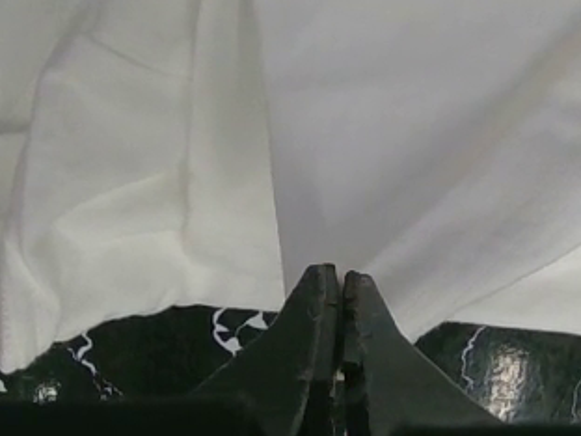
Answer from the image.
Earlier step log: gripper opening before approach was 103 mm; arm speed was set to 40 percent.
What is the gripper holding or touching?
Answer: The gripper's fingertips are at the white fabric, but it's unclear whether they are gripping it.
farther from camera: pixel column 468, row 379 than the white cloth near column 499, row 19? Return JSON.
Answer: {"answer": true}
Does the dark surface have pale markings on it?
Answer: Yes, the dark surface has pale, vein-like markings.
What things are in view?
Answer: White fabric, a dark surface with pale vein-like markings, and a black two-fingered gripper are in view.
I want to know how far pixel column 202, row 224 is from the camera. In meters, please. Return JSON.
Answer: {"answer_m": 0.217}
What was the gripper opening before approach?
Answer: 103 mm
